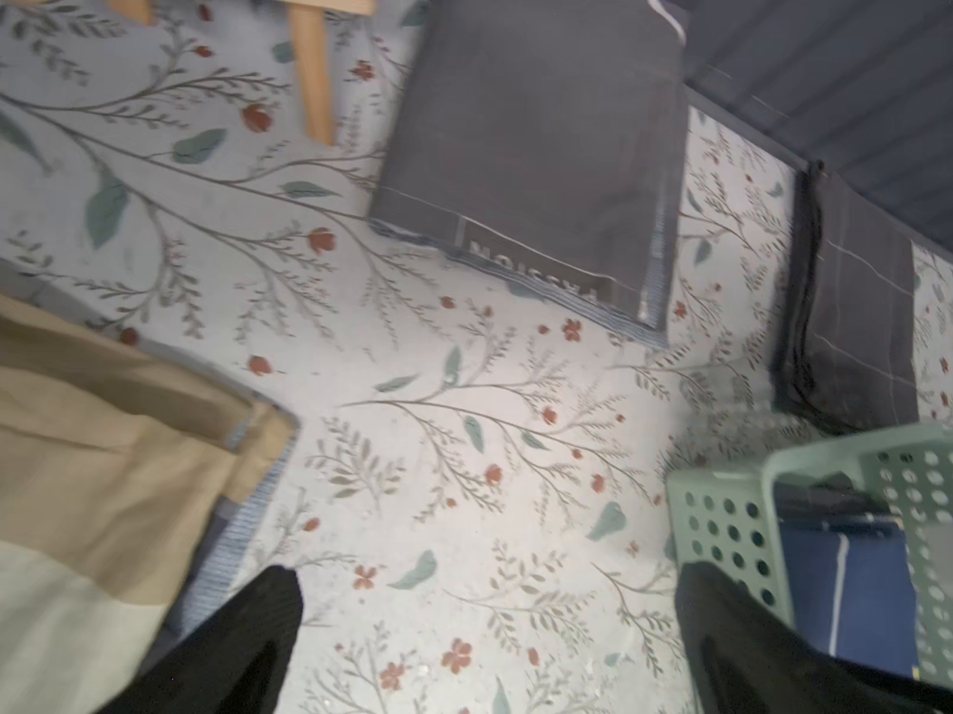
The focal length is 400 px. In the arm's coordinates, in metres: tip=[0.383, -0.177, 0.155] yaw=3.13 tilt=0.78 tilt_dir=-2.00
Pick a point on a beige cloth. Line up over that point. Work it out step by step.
Beige cloth: at (74, 472)
Spot straight below the gripper: (390, 509)
Offset right in the image ≈ -0.128 m
Offset up in the image ≈ 0.022 m
Image right, in the arm's axes = (cos(yaw), sin(yaw)) = (cos(3.13), sin(3.13)) = (-1.000, 0.012)
Image up, in the arm's axes = (-sin(yaw), cos(yaw)) = (-0.012, -1.000)
Move = offset right · image right + offset up · image up = -0.128 · (-1.000, 0.012) + 0.022 · (-0.012, -1.000) = (0.128, -0.024) m
Target = tip + move = (0.383, -0.177) + (0.128, -0.024) = (0.511, -0.201) m
Length of the move = √(0.128² + (-0.024)²) = 0.130 m
Already lined up (within 0.02 m)? 0.130 ≥ 0.02, so no
